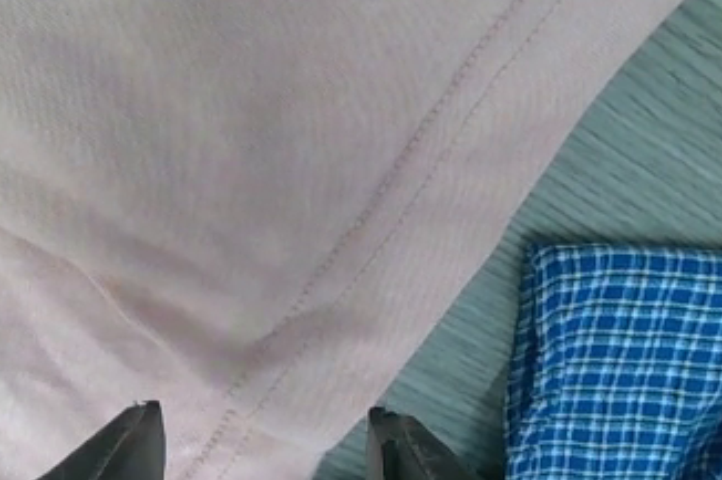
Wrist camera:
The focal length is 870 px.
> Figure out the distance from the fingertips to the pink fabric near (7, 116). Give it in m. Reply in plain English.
approx 0.077 metres
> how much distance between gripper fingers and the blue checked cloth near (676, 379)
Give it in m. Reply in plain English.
0.112 metres.
